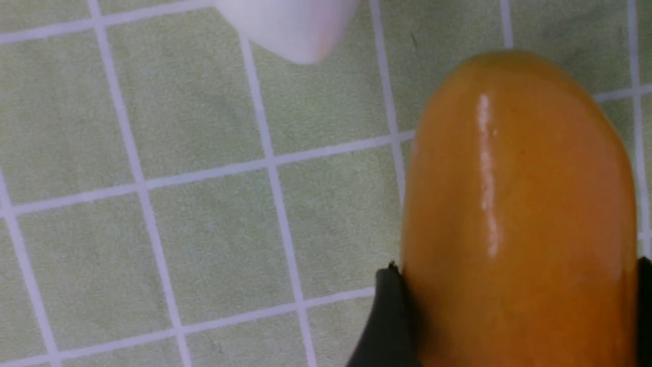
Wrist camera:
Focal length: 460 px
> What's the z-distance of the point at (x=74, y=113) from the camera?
Roughly 13.5 cm.
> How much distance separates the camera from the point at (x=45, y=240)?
Roughly 13.9 cm.
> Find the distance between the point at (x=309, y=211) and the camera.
About 14.5 cm.
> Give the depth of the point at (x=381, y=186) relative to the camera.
Approximately 14.7 cm.
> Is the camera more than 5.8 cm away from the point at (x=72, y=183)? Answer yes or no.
Yes
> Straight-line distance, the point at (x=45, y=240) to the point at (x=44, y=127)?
Roughly 3.4 cm in a straight line.
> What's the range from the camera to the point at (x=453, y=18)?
I'd estimate 14.0 cm.
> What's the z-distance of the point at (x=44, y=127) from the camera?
Estimated at 13.5 cm.
